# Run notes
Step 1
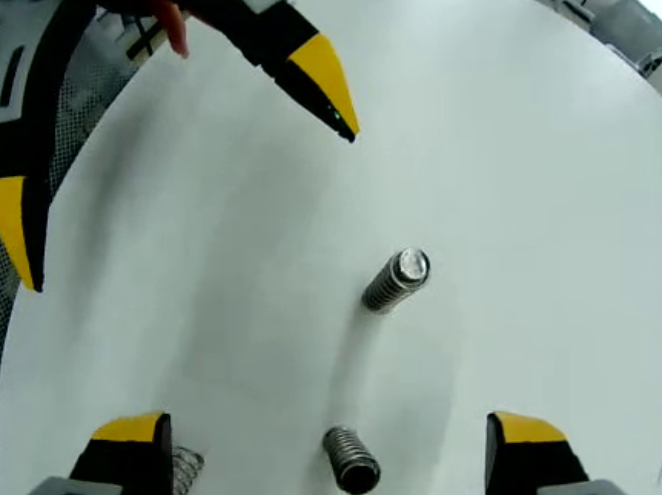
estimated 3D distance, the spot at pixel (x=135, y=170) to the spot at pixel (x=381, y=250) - 16.8 centimetres.
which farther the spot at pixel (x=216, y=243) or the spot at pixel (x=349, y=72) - The spot at pixel (x=349, y=72).
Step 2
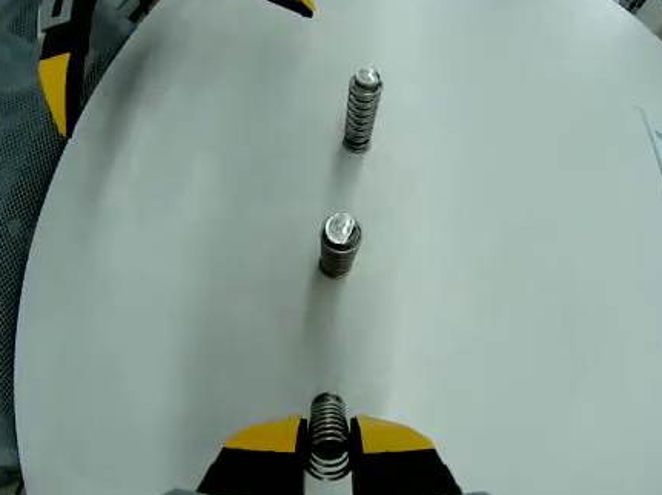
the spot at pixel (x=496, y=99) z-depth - 20.8 centimetres.
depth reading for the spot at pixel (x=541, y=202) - 18.5 centimetres.
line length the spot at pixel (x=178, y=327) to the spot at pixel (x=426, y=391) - 13.9 centimetres.
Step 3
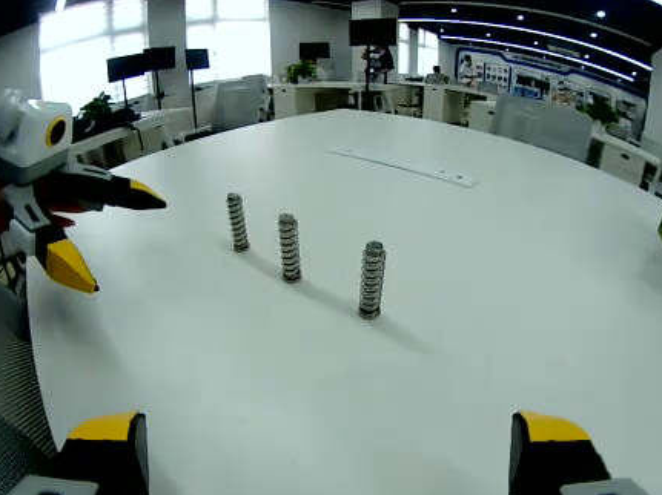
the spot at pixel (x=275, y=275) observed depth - 28.5 centimetres.
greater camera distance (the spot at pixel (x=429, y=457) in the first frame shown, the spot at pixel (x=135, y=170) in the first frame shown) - The spot at pixel (x=135, y=170) in the first frame shown.
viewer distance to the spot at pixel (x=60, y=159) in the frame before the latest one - 19.0 centimetres.
